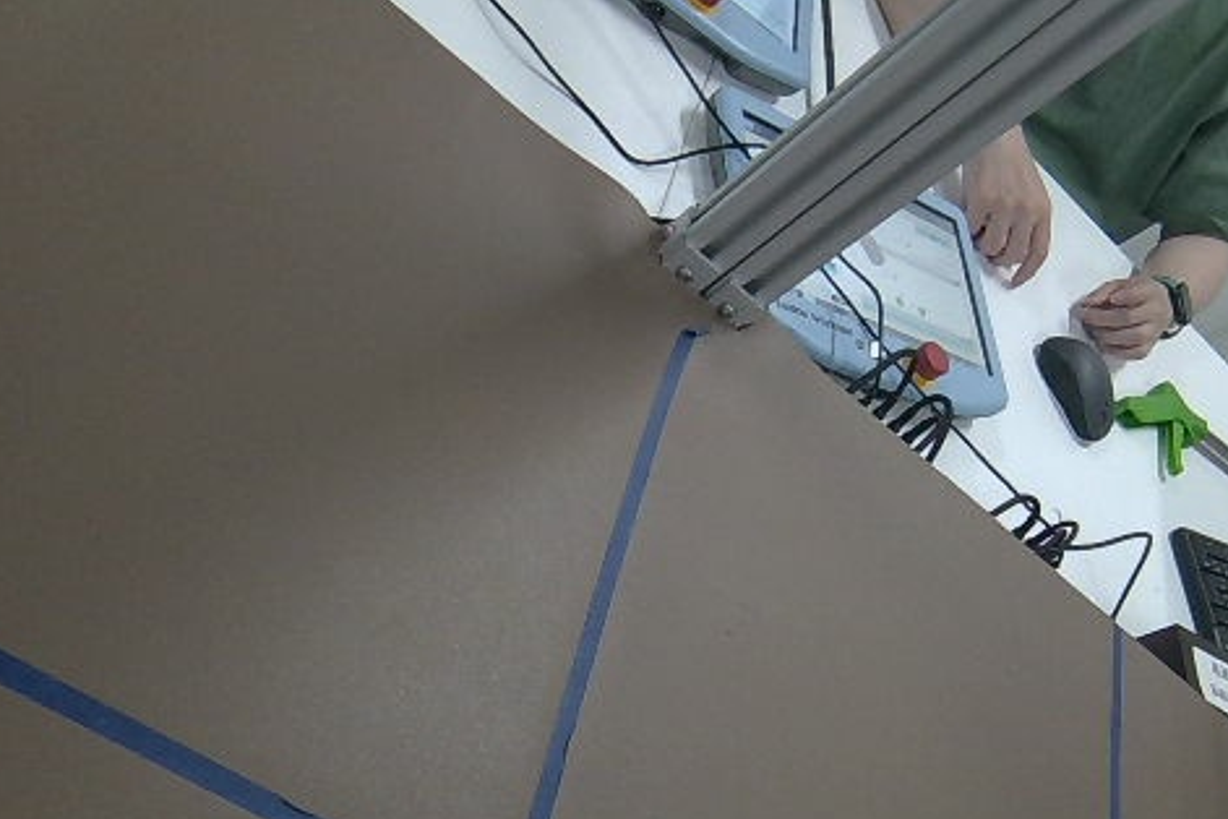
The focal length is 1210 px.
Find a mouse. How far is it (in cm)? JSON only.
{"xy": [1075, 371], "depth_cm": 113.7}
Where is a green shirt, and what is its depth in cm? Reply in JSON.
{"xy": [1174, 136], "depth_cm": 138.1}
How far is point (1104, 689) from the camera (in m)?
0.811
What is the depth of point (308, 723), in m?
0.442
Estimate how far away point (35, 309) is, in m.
0.433
